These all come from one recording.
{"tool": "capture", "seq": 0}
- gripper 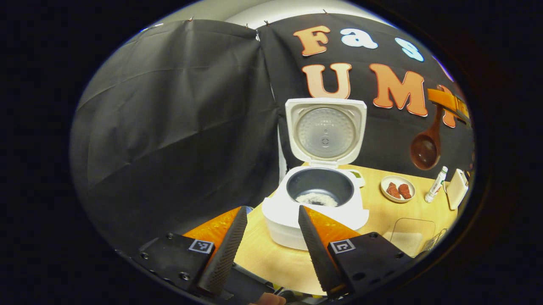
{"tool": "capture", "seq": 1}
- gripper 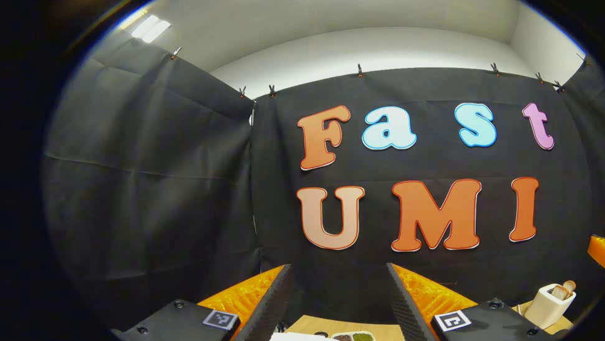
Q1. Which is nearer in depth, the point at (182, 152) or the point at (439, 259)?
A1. The point at (439, 259)

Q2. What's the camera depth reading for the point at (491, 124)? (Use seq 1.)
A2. 517 mm

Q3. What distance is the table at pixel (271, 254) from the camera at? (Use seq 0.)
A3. 289 mm

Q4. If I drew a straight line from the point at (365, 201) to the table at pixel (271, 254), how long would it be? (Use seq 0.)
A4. 402 mm

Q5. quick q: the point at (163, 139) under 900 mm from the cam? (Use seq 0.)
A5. Yes

